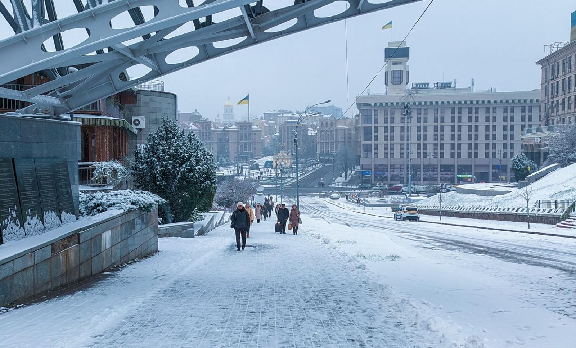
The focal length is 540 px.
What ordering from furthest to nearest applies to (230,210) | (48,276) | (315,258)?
(230,210)
(315,258)
(48,276)

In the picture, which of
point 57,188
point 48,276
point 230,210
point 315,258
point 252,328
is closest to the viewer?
point 252,328

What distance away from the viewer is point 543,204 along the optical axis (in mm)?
35250

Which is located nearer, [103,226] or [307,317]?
[307,317]

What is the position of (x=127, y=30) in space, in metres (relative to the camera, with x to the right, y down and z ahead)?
(-2.90, -2.60, 9.67)

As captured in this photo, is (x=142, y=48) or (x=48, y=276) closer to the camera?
(x=48, y=276)

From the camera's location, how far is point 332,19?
41.1 ft

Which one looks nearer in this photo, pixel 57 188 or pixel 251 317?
pixel 251 317

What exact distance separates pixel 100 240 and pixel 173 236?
10.5m

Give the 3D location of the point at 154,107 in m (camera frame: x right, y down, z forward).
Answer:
(-10.05, -5.03, 40.53)

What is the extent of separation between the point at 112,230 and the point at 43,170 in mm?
2106

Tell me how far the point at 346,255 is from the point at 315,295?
5578mm

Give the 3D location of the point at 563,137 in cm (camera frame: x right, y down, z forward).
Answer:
(2773, -366, 5400)

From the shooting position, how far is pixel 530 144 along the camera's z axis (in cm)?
6681

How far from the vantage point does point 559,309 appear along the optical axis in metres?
8.11

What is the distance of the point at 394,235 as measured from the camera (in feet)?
87.4

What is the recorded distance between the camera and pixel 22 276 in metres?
7.91

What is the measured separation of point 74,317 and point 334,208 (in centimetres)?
6040

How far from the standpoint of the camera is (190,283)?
33.0 feet

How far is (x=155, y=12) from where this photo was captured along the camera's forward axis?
1098 cm

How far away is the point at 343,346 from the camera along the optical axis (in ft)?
20.0

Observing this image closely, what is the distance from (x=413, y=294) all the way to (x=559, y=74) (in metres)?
66.4

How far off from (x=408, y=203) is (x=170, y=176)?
44270mm
